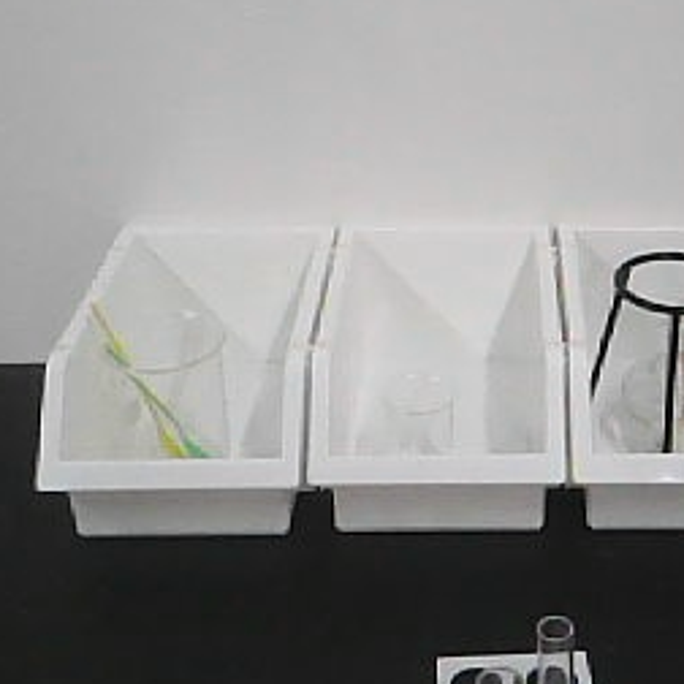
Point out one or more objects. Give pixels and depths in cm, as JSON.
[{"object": "black wire tripod stand", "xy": [677, 280], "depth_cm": 98.3}, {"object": "clear flask in right bin", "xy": [674, 397], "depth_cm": 89.6}, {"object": "yellow green stirring rod", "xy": [175, 430], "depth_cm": 90.6}]
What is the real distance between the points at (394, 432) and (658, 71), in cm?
31.0
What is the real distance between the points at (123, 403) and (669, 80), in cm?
43.0
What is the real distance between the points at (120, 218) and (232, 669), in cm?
37.0
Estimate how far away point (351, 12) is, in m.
0.91
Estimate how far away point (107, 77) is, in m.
0.93
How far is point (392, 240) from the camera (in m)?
0.97
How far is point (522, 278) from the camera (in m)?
0.98
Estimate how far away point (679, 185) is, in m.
0.97
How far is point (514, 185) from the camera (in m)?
0.97
